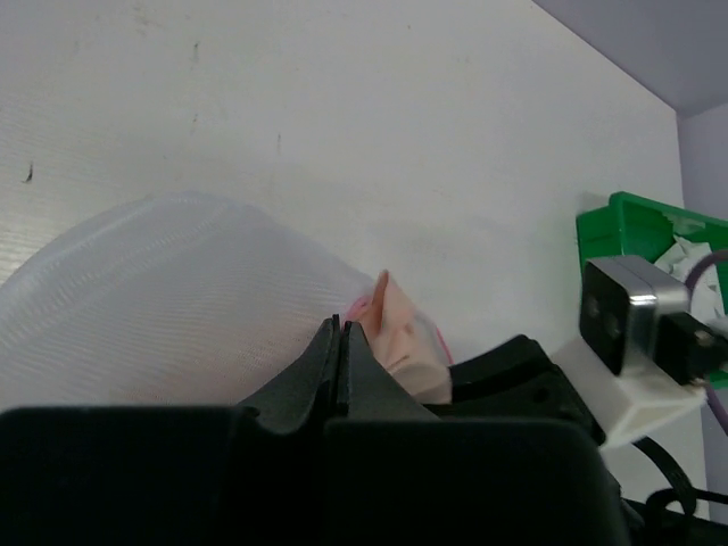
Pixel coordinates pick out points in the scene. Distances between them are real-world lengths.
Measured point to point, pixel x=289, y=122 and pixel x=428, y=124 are 154 millimeters apart.
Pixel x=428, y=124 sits 445 millimeters from the camera.
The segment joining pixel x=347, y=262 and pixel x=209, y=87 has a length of 169 millimeters.
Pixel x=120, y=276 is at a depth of 279 millimeters.
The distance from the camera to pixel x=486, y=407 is 179 millimeters.
